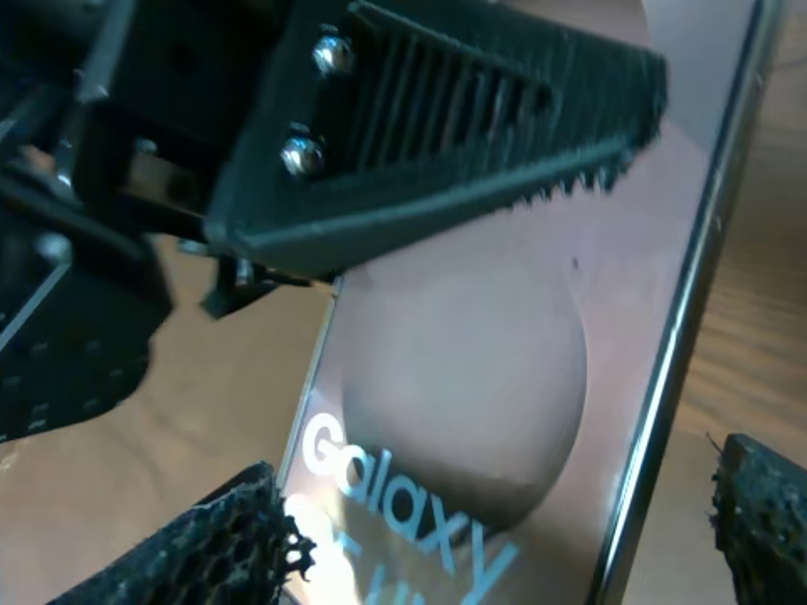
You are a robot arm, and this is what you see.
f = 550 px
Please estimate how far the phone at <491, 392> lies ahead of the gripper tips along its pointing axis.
Still 0.5 cm.
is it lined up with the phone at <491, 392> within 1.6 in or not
yes
